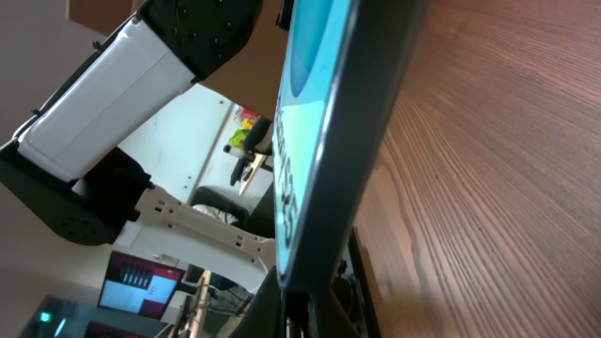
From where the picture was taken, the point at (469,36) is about 49 cm away.
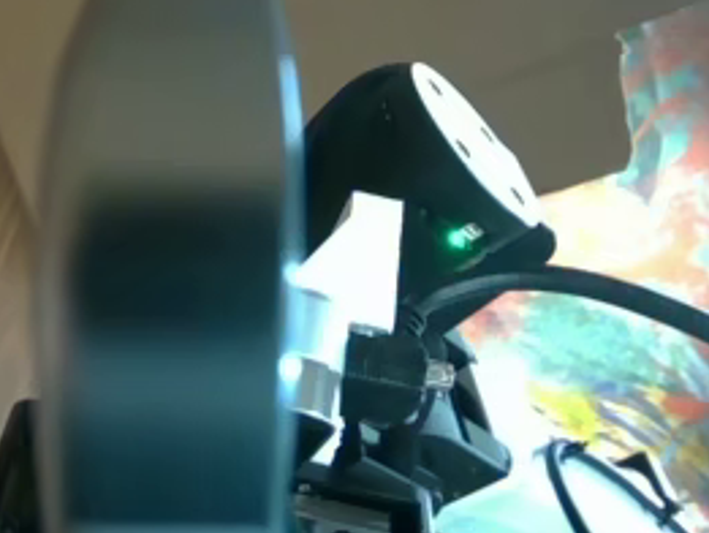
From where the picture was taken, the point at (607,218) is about 275 cm away.
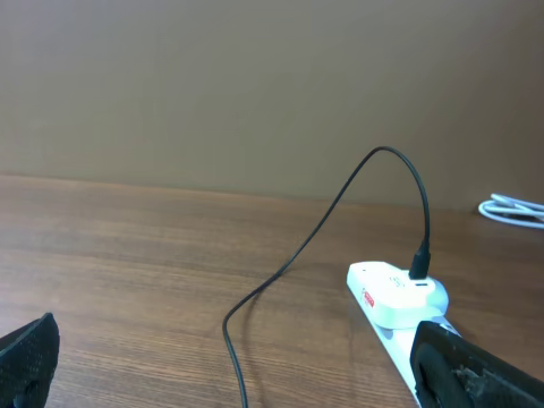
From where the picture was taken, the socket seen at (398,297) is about 32 cm away.
